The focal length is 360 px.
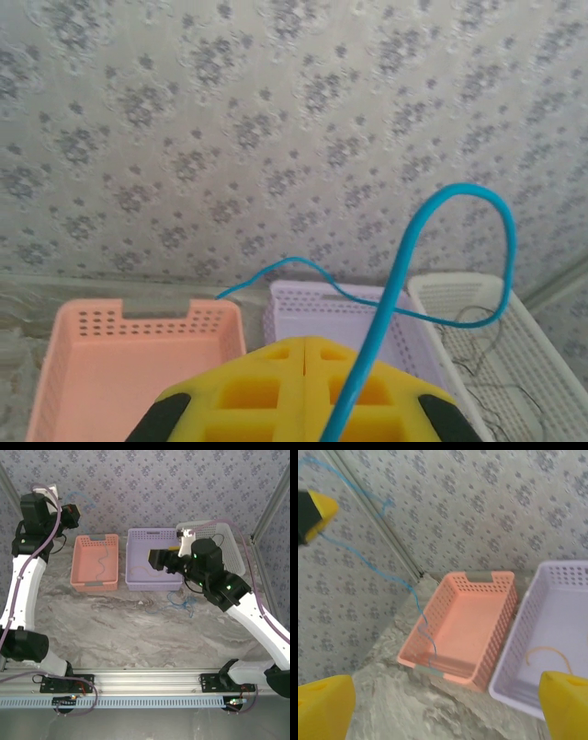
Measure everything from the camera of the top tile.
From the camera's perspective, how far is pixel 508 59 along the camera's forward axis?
0.397 metres

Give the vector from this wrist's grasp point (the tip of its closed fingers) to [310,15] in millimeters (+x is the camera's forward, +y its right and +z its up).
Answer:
(234, 9, 223)

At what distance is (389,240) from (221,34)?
411mm

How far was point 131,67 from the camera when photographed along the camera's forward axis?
1.087ft

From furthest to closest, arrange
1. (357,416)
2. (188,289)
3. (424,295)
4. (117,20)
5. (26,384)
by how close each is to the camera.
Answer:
1. (424,295)
2. (188,289)
3. (26,384)
4. (117,20)
5. (357,416)

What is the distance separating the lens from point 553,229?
679mm

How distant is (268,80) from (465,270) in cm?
57.4

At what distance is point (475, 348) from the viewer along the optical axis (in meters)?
0.704

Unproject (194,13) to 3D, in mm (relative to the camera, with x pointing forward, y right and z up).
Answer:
(309, -89, 180)

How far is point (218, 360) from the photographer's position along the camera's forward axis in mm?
505

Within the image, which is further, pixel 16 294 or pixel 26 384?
pixel 16 294

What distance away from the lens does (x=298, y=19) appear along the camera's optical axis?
1.075 feet

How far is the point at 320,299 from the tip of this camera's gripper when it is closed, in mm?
505

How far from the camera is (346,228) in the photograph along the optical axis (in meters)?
0.562

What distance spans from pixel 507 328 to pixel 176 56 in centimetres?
73.3

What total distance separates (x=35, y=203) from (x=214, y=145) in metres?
0.226

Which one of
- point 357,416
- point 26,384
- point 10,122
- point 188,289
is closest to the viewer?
point 357,416

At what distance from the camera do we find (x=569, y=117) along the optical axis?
1.561 ft

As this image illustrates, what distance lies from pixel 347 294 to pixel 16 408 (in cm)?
44.0

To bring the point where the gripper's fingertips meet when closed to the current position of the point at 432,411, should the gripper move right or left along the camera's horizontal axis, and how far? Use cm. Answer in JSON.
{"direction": "right", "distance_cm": 2.0}

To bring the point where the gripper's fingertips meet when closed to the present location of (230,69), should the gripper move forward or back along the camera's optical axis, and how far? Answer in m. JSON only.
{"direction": "forward", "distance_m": 0.256}

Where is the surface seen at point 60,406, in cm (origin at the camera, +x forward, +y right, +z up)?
(40.4, -26.9, -20.9)

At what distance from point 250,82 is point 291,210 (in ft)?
0.645

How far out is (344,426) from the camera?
0.187 feet

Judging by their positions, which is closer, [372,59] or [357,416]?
[357,416]

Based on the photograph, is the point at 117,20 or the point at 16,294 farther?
the point at 16,294

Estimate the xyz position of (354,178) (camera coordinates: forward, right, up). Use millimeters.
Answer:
(486, 75, 58)
